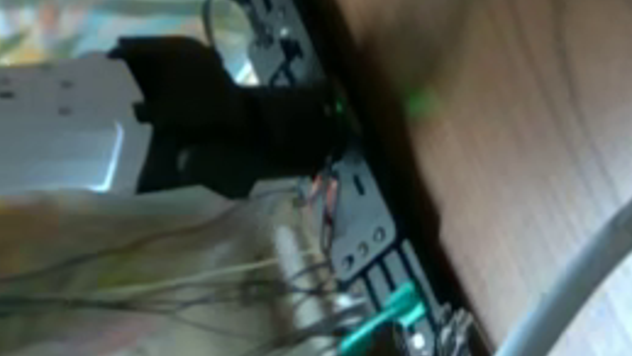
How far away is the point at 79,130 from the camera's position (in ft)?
1.333

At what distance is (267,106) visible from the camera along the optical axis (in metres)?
0.498

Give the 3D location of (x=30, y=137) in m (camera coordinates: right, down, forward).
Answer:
(-0.136, -0.020, 0.396)

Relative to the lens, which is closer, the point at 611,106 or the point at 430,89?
the point at 611,106

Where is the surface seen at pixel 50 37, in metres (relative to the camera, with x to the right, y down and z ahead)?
(-0.403, -0.217, 1.245)

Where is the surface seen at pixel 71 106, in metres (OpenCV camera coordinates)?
(-0.120, -0.037, 0.407)

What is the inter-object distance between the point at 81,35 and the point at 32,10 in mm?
95

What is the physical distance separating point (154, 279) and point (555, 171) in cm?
141.6

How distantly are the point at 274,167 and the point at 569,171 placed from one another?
0.597ft

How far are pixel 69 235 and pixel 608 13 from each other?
142.9cm

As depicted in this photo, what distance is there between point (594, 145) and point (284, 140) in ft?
0.629

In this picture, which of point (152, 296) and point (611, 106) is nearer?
point (611, 106)

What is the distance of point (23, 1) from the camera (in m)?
1.158

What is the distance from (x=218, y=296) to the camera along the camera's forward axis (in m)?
1.813

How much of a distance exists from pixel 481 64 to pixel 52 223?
4.362 ft

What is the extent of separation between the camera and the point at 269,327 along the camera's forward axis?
188.1 centimetres

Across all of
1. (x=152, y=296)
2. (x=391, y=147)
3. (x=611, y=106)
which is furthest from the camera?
(x=152, y=296)

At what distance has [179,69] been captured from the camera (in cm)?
45.3

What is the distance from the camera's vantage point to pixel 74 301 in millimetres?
1652

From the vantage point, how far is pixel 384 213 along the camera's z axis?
50.3cm

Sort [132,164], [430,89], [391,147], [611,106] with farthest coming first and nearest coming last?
[391,147] > [430,89] > [132,164] > [611,106]

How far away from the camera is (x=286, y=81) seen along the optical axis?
1.854ft
